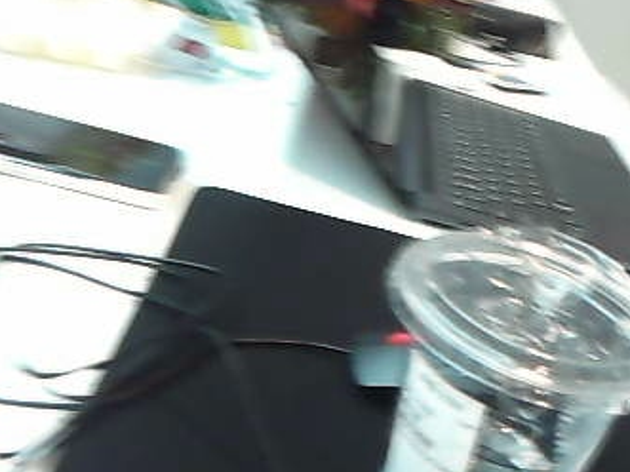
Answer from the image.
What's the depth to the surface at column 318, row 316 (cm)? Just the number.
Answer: 44.3
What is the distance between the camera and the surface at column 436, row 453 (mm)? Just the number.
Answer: 275
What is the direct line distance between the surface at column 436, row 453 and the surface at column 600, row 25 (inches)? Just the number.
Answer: 74.4
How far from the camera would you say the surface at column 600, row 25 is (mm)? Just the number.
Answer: 1968
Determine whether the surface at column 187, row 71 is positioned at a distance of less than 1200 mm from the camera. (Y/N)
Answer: Y
